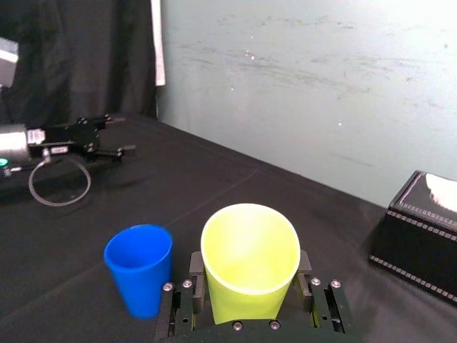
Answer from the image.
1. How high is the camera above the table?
It's 10.9 in up.
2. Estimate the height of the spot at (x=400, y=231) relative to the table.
Its height is 2.7 in.
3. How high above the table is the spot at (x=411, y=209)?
It's 3.8 in up.
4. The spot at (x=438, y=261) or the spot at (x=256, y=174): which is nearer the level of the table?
The spot at (x=256, y=174) is lower.
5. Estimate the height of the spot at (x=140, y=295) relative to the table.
Its height is 1.7 in.
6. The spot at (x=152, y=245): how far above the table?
It's 2.3 in up.
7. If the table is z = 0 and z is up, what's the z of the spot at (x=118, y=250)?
Its height is 2.6 in.
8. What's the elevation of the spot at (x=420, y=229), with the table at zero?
It's 3.1 in up.
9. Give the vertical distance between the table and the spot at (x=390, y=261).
Its height is 0.7 in.
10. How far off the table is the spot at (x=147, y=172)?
Its height is 0.0 in.
